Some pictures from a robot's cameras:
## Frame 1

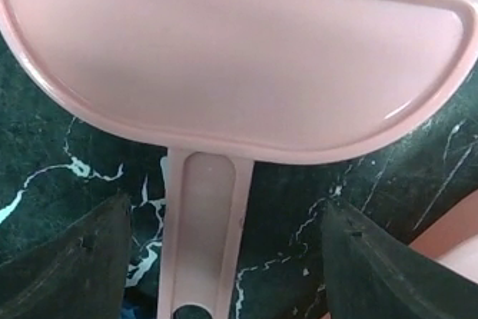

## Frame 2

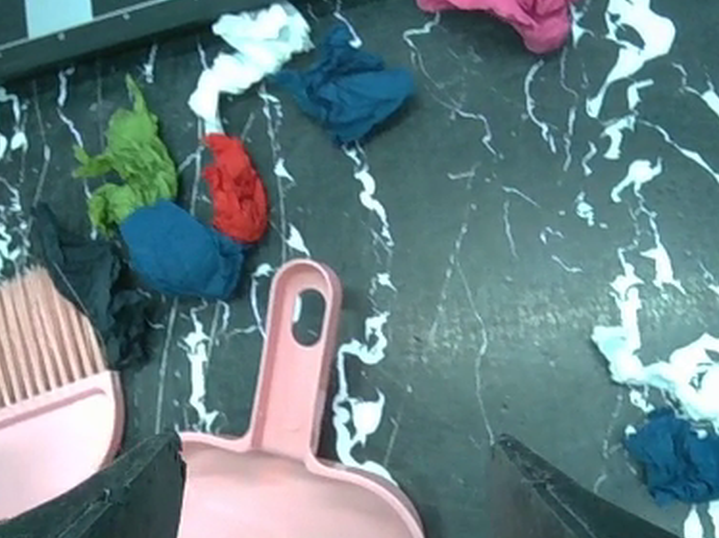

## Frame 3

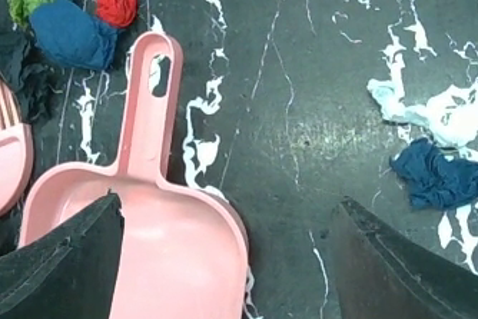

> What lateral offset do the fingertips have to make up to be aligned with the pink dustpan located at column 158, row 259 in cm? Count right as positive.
-4.1
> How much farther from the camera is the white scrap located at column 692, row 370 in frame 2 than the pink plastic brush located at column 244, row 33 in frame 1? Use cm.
16.0
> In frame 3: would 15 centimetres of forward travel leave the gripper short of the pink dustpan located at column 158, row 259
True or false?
False
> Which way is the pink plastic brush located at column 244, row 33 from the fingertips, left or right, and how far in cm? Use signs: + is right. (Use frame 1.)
+0.5
